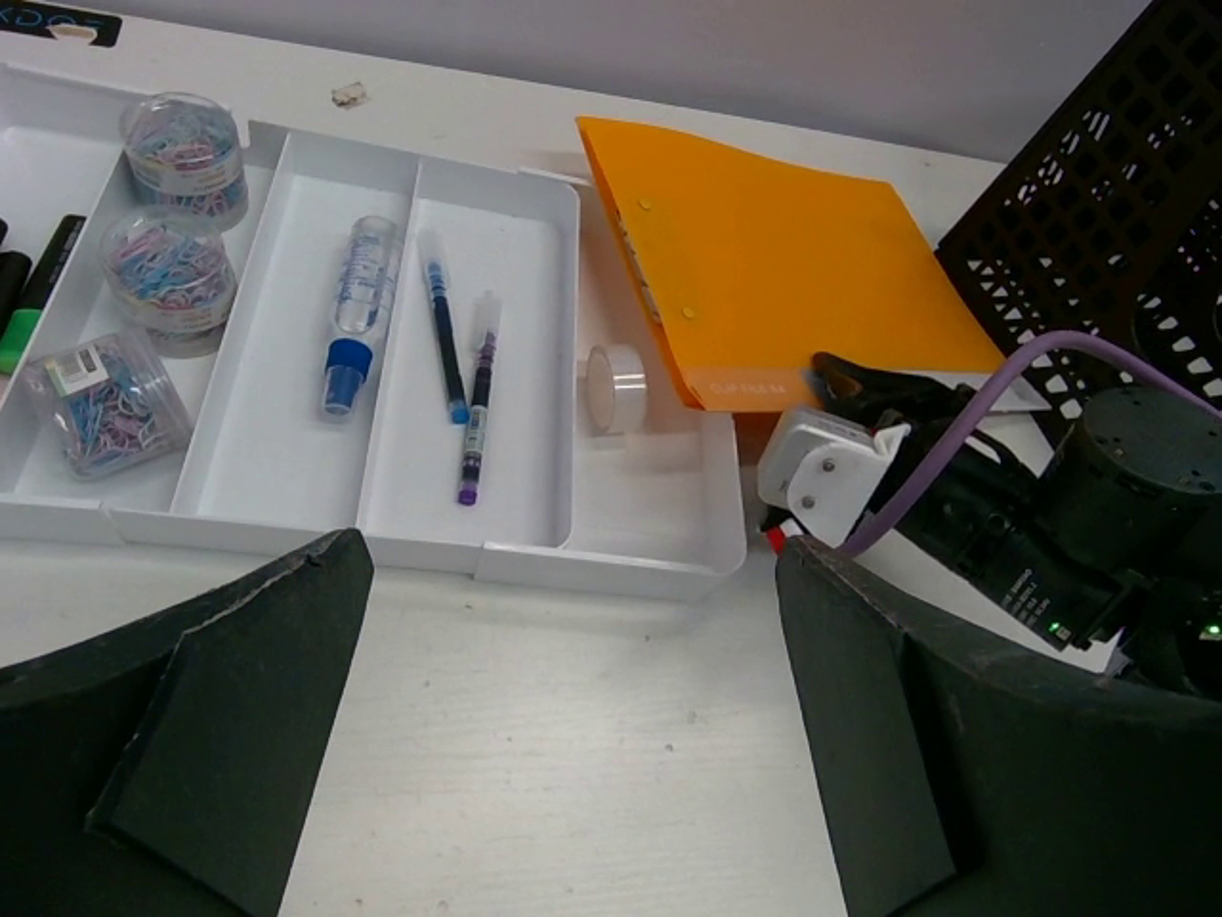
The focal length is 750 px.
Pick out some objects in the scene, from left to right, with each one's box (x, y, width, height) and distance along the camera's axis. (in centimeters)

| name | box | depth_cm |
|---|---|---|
| white drawer organizer tray | [0, 67, 745, 533] | 43.1 |
| green marker | [0, 214, 86, 160] | 38.1 |
| paper clip container | [19, 329, 174, 151] | 33.3 |
| paper clip container | [99, 206, 138, 151] | 37.3 |
| paper clip container | [120, 94, 128, 137] | 40.6 |
| blue glue bottle | [323, 216, 78, 206] | 41.8 |
| blue pen | [418, 231, 52, 193] | 46.1 |
| blue pen | [458, 292, 42, 214] | 46.7 |
| clear tape roll | [586, 346, 61, 88] | 41.3 |
| black mesh basket | [938, 0, 284, 436] | 48.9 |

